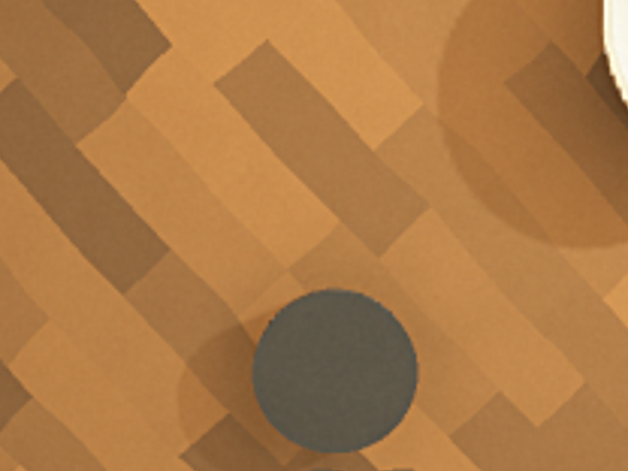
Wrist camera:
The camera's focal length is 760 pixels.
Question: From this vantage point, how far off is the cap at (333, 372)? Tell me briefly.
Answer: The range from the camera to the cap at (333, 372) is 9.4 in.

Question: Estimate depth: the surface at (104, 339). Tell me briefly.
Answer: From where the picture was taken, the surface at (104, 339) is about 9.9 in away.

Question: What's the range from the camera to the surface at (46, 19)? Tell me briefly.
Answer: The distance between the lens and the surface at (46, 19) is 9.9 in.

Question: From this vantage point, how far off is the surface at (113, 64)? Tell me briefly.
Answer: The distance from the camera to the surface at (113, 64) is 9.9 in.

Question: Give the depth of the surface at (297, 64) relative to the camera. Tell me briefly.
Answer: In this image, the depth of the surface at (297, 64) is roughly 9.8 in.

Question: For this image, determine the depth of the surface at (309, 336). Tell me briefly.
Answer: The surface at (309, 336) has a depth from the camera of 9.4 in.

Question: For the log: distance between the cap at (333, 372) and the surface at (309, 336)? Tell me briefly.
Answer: The estimated distance from the surface at (309, 336) to the cap at (333, 372) is 0.6 in.

